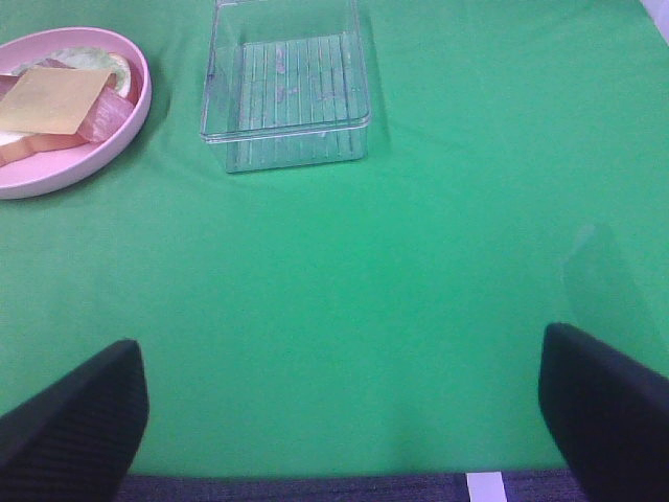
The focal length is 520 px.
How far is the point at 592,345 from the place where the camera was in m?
0.104

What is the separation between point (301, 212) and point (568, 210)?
0.645ft

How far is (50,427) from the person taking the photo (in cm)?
8.3

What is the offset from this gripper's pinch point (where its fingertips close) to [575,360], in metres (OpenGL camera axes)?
(0.047, 0.006, 0.016)

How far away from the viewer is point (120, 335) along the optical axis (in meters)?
0.360

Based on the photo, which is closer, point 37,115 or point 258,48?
point 37,115

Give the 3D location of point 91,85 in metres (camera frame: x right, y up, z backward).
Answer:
(-0.216, 0.131, -0.469)

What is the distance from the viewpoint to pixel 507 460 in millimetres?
295

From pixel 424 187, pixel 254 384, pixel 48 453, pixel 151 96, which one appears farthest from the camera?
pixel 151 96

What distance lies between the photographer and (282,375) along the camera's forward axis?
1.093ft

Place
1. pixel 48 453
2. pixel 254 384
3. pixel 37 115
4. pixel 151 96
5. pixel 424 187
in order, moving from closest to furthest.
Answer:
pixel 48 453, pixel 254 384, pixel 424 187, pixel 37 115, pixel 151 96

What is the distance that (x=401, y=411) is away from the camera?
314 millimetres

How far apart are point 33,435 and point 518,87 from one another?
46.0 centimetres

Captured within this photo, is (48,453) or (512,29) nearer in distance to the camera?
(48,453)

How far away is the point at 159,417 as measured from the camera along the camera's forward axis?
326 millimetres

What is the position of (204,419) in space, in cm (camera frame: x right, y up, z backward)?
(-8.0, -11.5, -32.3)

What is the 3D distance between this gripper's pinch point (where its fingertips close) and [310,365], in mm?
222

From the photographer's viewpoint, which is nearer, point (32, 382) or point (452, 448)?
point (452, 448)

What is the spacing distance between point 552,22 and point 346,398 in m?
0.407

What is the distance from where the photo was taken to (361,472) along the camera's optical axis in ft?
0.979

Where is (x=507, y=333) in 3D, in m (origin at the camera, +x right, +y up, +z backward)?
(0.110, -0.064, -0.335)

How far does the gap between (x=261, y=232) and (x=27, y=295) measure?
174 millimetres

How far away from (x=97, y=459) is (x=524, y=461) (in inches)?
10.26

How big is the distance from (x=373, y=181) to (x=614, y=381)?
1.084 feet

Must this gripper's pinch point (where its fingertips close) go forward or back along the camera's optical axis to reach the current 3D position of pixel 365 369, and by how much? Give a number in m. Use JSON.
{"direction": "forward", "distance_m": 0.210}

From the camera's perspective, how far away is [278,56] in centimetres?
51.3

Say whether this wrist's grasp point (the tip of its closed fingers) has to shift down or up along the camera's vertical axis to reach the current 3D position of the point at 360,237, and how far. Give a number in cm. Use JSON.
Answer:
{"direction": "up", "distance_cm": 2.7}
